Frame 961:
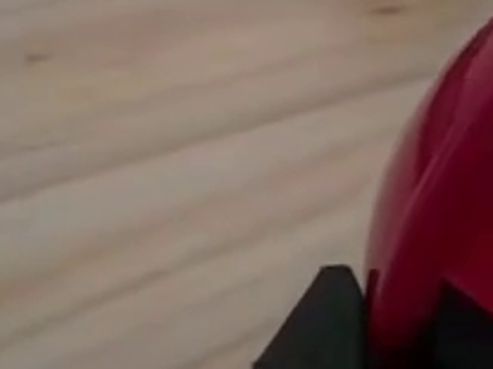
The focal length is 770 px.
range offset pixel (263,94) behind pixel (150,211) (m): 0.056
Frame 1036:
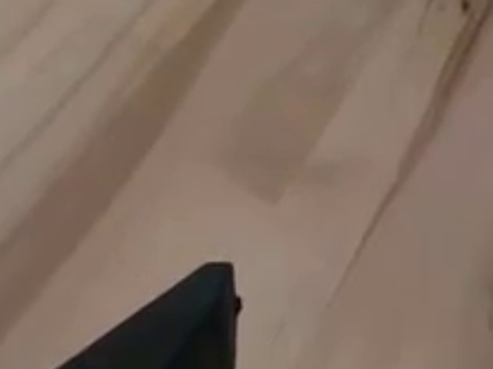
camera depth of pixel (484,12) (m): 0.495
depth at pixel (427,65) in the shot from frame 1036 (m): 0.461
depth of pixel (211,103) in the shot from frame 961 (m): 0.390
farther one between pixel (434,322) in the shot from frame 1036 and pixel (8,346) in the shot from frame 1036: pixel (434,322) in the shot from frame 1036
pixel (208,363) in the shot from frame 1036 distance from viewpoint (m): 0.087
